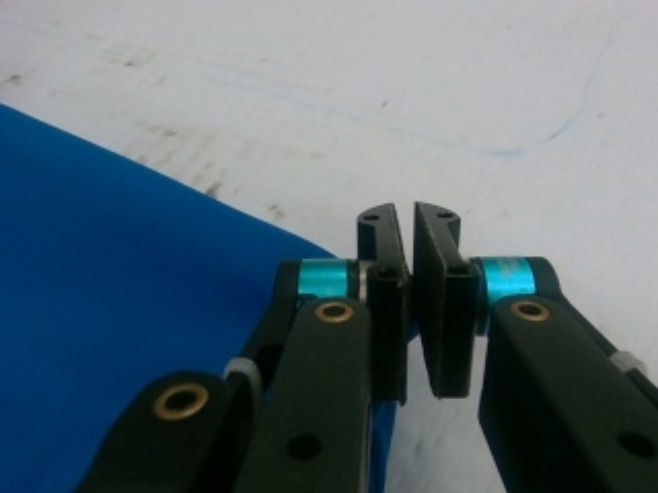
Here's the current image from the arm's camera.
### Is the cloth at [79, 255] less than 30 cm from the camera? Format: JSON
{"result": true}

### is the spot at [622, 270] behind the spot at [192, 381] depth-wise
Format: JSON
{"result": true}

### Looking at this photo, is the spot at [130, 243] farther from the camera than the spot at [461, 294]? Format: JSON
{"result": true}

